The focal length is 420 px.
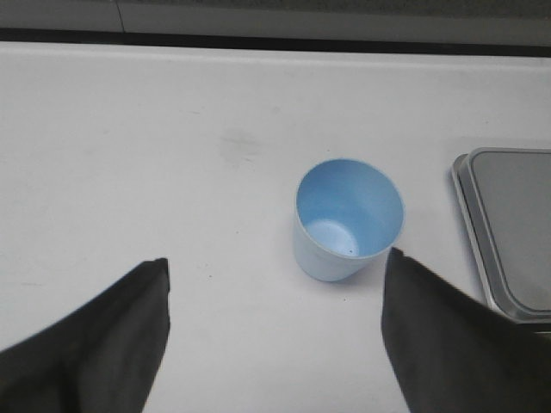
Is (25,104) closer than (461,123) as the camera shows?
Yes

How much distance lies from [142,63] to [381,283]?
0.321 metres

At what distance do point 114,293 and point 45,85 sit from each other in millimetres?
394

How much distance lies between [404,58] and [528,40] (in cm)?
15.0

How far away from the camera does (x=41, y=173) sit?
36.7cm

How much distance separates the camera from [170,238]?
0.348 metres

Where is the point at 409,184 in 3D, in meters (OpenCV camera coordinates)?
(0.125, -0.003, 0.397)

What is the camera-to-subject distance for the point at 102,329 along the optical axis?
0.078 metres

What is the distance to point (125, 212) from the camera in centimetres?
35.6

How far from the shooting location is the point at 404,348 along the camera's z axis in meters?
0.103

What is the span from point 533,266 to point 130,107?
14.74 inches

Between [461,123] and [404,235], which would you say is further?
[461,123]

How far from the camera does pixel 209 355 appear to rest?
0.306 m

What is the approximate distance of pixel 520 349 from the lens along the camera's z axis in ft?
0.230

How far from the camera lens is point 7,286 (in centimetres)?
31.6

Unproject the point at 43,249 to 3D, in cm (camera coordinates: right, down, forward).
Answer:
(-18.2, 4.9, 33.3)

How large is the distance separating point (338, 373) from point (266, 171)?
179 mm

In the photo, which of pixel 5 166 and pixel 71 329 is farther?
pixel 5 166

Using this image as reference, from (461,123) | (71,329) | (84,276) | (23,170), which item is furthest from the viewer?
(461,123)

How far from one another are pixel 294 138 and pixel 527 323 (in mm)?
247

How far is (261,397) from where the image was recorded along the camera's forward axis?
11.62 inches

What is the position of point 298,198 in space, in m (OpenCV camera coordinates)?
(0.016, 0.008, 0.309)

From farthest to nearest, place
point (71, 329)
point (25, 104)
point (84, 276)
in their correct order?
point (25, 104)
point (84, 276)
point (71, 329)
